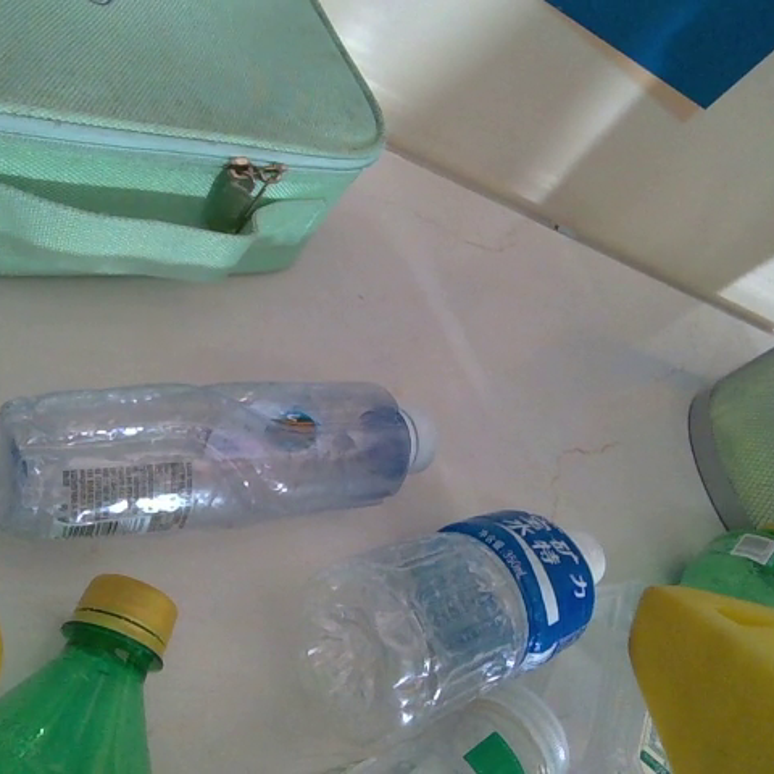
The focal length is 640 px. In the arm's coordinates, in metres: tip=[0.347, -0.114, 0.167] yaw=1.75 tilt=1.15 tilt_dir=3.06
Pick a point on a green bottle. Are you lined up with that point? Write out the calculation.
Green bottle: at (73, 718)
Going straight down, the gripper lands at: (117, 722)
Gap right in the image ~ -0.012 m
Gap up in the image ~ 0.000 m
Image right, in the arm's axes = (cos(yaw), sin(yaw)) = (cos(1.75), sin(1.75)) = (-0.178, 0.984)
Image up, in the arm's axes = (-sin(yaw), cos(yaw)) = (-0.984, -0.178)
Move = gap right * image right + gap up * image up = -0.012 * (-0.178, 0.984) + 0.000 * (-0.984, -0.178) = (0.002, -0.012) m
Goal = tip + move = (0.347, -0.114) + (0.002, -0.012) = (0.349, -0.126) m
Distance to move = sqrt(0.002**2 + (-0.012)**2) = 0.012 m
Lined up (within 0.02 m)? 0.012 < 0.02, so yes
